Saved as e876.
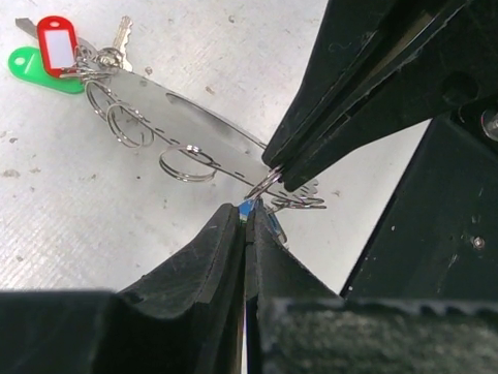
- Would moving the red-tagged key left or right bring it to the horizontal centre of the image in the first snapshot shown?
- Right.
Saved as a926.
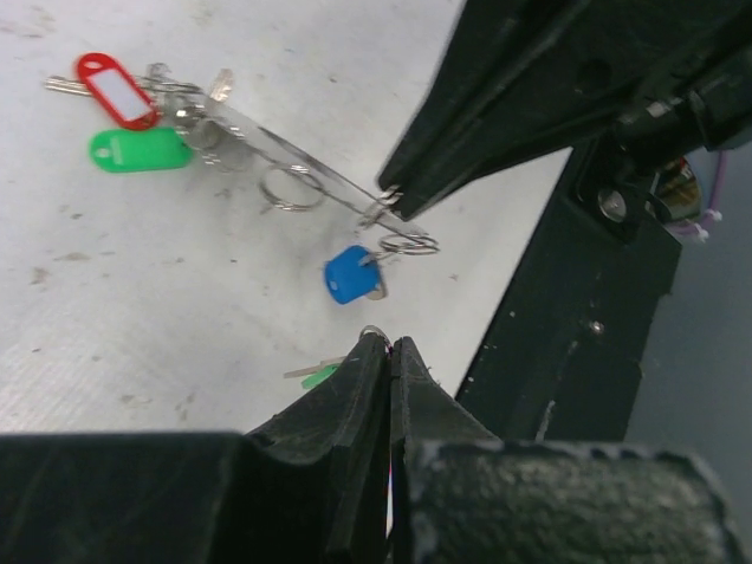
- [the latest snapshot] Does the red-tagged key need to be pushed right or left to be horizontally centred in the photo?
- Right.
